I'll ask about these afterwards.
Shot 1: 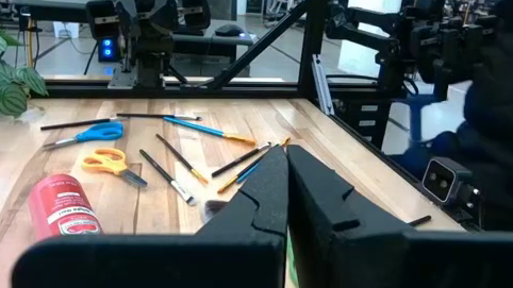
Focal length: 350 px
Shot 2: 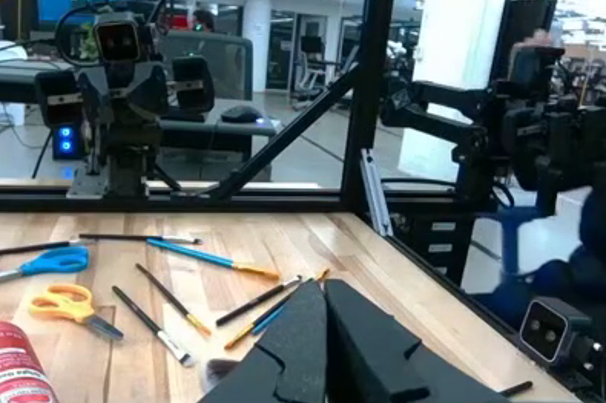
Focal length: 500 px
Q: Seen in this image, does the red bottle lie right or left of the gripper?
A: Left
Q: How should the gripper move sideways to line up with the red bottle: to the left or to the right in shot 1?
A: Left
